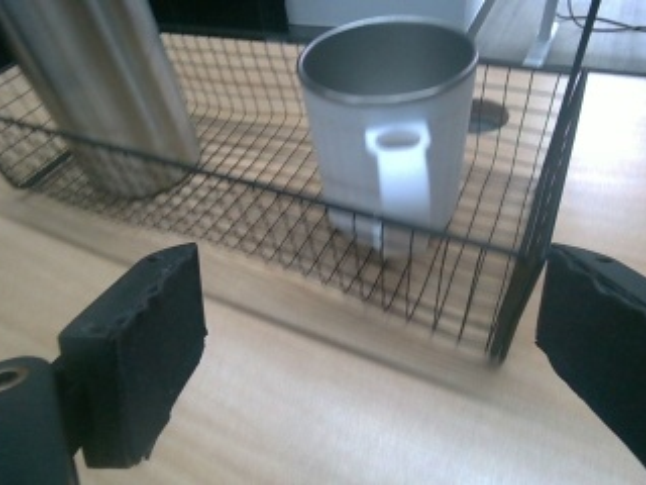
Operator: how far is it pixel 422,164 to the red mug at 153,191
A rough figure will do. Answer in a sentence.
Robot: I can't see the red mug here.
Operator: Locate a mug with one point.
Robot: 390,112
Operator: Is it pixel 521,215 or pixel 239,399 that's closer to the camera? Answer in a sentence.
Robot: Pretty sure it's pixel 239,399.
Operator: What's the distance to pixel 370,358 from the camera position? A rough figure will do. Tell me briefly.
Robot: 22 cm, roughly.
